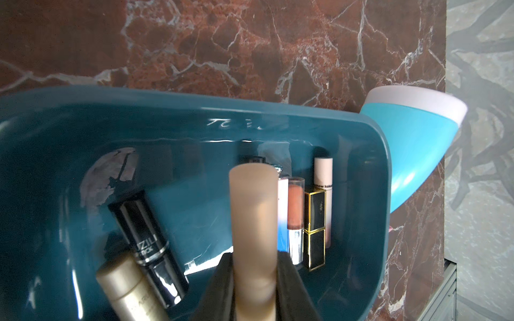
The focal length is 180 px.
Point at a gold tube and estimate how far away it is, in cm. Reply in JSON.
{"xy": [130, 291], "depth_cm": 11.1}
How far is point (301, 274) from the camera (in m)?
0.19
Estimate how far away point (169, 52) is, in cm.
12.8
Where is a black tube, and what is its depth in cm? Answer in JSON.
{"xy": [147, 236], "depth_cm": 11.2}
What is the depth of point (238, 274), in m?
0.08
